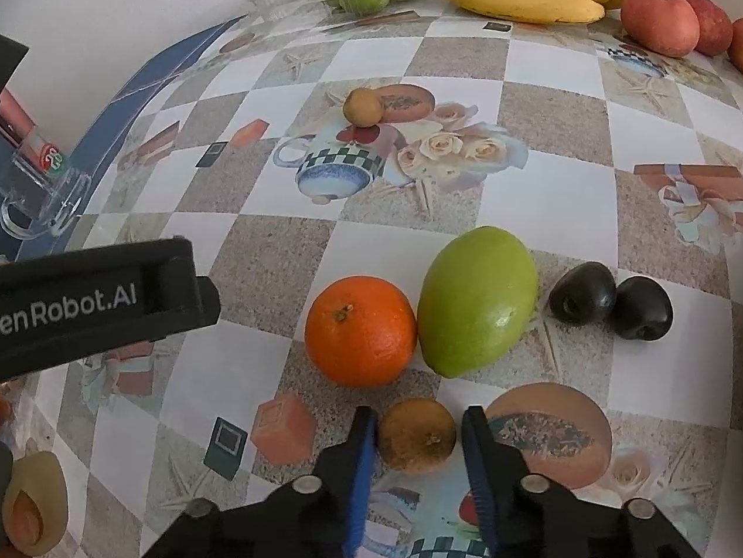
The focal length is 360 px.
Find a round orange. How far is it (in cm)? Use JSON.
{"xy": [360, 332], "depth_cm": 11.2}
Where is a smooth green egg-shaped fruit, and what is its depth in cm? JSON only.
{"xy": [480, 285], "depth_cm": 11.0}
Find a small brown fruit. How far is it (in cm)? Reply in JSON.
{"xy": [363, 110], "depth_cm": 17.2}
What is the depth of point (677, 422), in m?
0.113
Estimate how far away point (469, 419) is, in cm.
10.9
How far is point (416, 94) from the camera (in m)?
0.191
